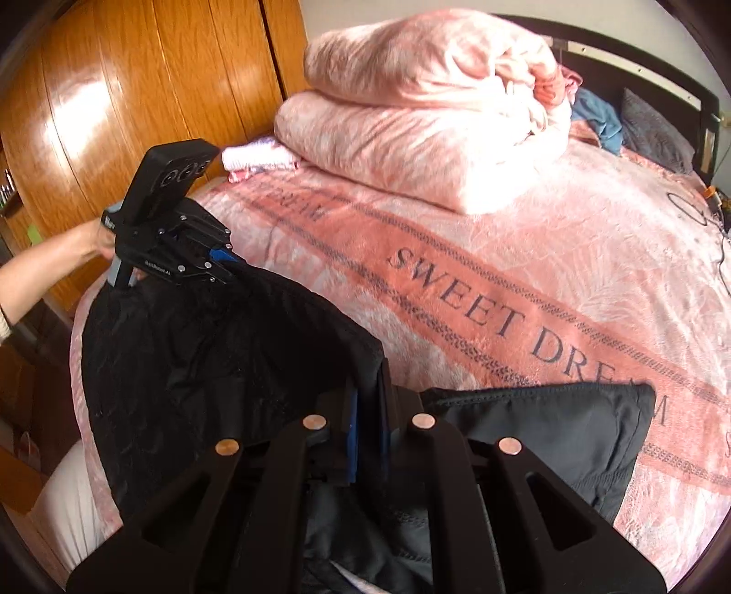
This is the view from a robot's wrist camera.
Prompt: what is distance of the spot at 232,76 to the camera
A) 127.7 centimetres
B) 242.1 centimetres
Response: A

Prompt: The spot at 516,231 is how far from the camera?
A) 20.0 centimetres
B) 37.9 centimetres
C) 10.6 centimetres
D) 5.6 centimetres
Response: B

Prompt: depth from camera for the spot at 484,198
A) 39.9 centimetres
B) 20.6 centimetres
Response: A

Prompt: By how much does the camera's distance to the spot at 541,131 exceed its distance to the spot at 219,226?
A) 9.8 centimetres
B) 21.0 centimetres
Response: B

